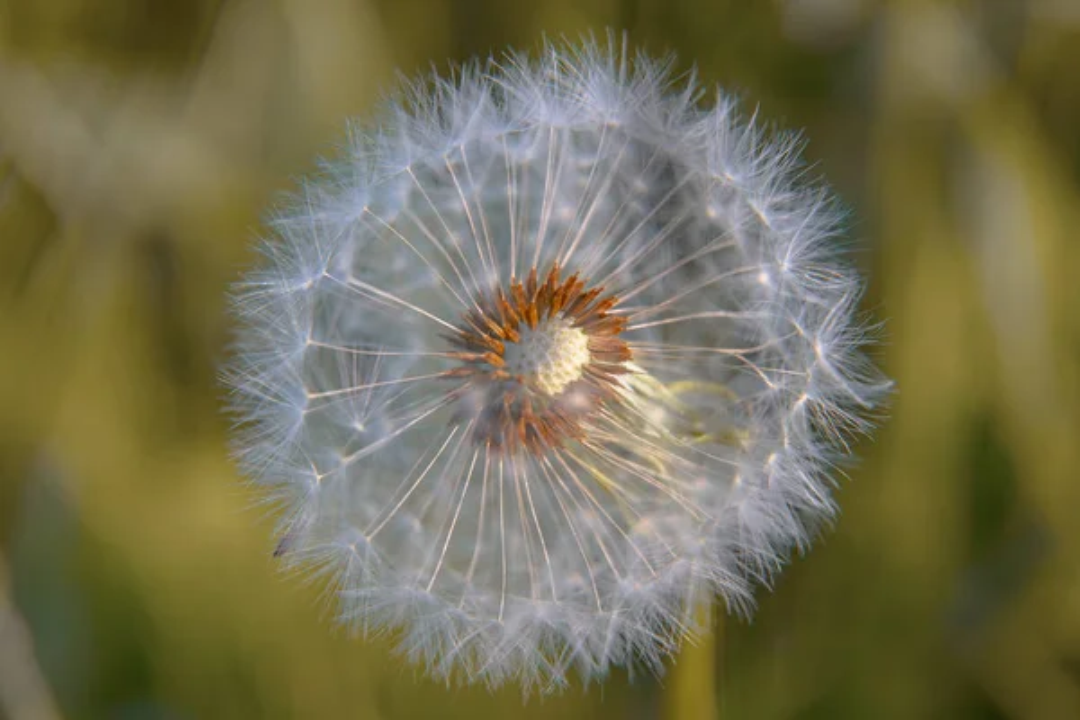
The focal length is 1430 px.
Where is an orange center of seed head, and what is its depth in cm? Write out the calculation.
Position in the image: (537, 362)
Opposite edges: (472, 436), (602, 288)
Apparent size = sqrt((602 - 472)**2 + (436 - 288)**2) = 197 px
True size ~ 1.3 cm
Distance = focal length * true size / apparent size = 1430 * 1.3 / 197 = 9.4 cm
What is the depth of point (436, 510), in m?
0.095
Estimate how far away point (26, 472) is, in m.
0.121
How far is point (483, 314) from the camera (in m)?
0.095
